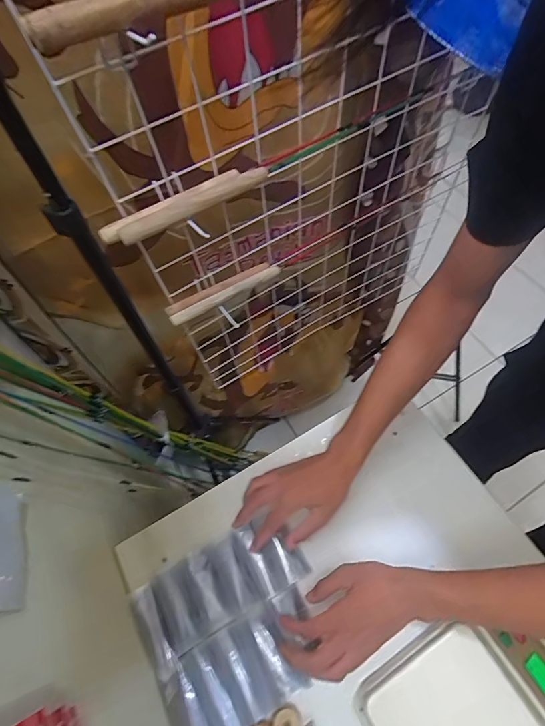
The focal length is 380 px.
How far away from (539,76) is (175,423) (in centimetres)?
87.6

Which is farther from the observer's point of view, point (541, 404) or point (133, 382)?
point (133, 382)

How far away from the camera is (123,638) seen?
496 millimetres

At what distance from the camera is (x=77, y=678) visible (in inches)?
18.05

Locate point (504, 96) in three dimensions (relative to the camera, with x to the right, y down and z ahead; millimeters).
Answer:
(188, -216, 311)

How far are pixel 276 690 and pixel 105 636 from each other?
225 millimetres

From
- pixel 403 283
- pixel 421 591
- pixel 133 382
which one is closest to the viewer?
pixel 421 591

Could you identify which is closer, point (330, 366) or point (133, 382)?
point (133, 382)

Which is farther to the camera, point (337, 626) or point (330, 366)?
point (330, 366)

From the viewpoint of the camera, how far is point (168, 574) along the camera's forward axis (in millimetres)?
505

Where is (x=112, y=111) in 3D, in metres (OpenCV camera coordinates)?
(-0.186, -0.292, 0.446)

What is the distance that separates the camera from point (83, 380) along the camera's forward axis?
73.5 centimetres

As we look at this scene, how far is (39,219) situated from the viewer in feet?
1.540

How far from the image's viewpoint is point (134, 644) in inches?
19.53

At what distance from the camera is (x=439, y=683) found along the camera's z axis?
422 millimetres

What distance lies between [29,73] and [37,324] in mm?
315

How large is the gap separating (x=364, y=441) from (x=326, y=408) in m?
0.857

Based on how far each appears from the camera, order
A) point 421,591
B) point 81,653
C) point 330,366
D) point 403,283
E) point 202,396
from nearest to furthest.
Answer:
point 421,591, point 81,653, point 202,396, point 403,283, point 330,366

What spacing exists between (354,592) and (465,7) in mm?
686

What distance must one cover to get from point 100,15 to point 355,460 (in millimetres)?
474

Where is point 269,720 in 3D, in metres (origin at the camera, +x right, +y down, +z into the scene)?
(-0.003, 0.406, 0.434)

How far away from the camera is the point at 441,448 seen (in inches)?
21.25

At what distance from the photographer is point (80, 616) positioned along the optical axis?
0.495 m
